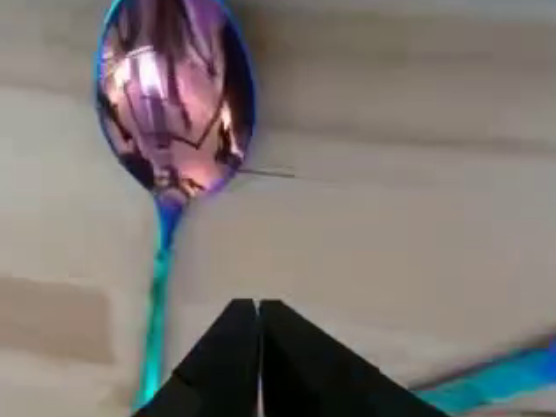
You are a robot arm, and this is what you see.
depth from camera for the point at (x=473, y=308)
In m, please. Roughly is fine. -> approximately 0.16 metres
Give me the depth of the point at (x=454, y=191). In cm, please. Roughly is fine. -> approximately 15 centimetres
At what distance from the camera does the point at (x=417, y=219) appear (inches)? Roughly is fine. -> approximately 6 inches
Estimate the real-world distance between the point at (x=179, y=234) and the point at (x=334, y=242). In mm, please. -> approximately 44 millimetres
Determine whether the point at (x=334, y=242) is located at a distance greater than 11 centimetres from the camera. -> yes
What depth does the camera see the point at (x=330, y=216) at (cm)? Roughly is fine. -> approximately 16 centimetres
